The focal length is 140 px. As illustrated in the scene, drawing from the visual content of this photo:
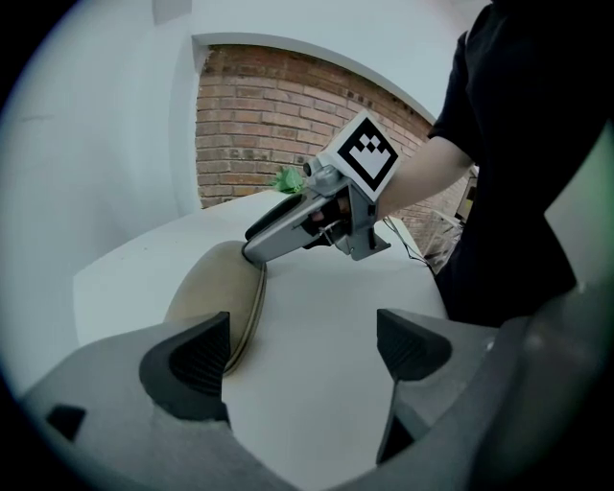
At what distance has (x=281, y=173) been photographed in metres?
0.57

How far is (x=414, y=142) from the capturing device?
2.582 ft

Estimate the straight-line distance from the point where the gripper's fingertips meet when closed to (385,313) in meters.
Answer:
0.05

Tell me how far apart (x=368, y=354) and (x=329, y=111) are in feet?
2.96

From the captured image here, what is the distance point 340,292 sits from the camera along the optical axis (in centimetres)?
19.6

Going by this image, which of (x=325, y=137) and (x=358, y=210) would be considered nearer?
(x=358, y=210)

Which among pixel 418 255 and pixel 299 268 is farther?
pixel 418 255

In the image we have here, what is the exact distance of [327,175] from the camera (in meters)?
0.14

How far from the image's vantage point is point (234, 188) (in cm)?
64.2

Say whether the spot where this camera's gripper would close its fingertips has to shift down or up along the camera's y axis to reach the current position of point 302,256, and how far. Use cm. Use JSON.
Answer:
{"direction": "up", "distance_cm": 3.1}

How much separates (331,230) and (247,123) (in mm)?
682

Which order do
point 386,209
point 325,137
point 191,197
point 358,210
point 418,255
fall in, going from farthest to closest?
point 325,137 > point 191,197 > point 418,255 > point 386,209 > point 358,210

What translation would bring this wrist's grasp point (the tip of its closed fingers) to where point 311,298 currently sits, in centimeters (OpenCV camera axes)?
(-0.2, 1.8, 6.9)

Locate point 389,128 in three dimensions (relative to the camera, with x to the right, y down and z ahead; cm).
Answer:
(51.6, -72.1, 69.5)

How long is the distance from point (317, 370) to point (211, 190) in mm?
781

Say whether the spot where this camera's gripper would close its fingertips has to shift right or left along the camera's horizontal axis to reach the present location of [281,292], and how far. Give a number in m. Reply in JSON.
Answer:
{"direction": "left", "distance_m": 0.040}

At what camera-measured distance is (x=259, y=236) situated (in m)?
0.14

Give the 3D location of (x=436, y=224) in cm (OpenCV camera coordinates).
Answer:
(144.8, -20.8, 128.6)

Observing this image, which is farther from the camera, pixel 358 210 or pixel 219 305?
pixel 358 210

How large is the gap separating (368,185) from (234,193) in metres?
0.70

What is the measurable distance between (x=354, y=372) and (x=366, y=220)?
0.506ft

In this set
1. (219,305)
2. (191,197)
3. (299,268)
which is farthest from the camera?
(191,197)

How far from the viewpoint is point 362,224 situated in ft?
0.48

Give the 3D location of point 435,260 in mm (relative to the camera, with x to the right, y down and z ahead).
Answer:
(1590, 209, 1445)

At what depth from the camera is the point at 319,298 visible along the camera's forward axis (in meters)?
0.18

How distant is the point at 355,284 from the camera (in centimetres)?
21.4

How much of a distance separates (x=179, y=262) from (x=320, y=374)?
243 mm
